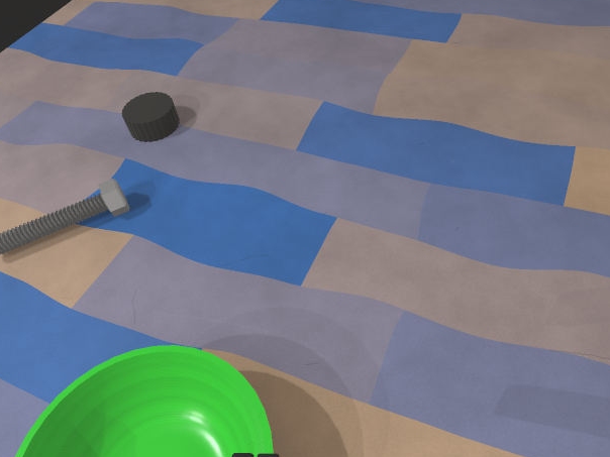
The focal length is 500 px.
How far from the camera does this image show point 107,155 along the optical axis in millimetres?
345

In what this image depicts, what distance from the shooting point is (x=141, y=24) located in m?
0.463

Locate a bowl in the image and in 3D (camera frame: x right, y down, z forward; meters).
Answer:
(136,436), at (-0.071, 0.088, 0.211)

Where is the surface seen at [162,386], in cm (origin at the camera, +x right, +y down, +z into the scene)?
(-6.1, 6.8, 21.4)

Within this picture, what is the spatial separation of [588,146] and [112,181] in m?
0.284

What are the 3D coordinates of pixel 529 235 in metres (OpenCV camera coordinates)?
(0.118, 0.004, 0.263)

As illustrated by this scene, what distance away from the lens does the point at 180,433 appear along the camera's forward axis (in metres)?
0.210

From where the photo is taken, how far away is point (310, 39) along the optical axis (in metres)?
0.414

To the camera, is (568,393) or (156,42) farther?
(156,42)

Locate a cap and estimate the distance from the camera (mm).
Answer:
(150, 116), 342 mm

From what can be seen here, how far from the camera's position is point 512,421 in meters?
0.203

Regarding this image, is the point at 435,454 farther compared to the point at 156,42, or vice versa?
the point at 156,42

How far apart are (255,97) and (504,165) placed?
181 mm

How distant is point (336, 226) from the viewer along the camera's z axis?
282 millimetres

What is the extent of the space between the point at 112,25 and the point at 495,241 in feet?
1.297

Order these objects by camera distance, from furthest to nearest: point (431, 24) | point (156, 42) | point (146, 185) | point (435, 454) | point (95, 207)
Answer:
1. point (156, 42)
2. point (431, 24)
3. point (146, 185)
4. point (95, 207)
5. point (435, 454)

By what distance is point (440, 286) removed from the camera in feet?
0.817

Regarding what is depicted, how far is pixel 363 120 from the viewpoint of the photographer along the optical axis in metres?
0.339

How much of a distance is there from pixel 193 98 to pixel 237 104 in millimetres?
37

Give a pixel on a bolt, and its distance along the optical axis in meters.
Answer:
[59,219], 0.293 meters
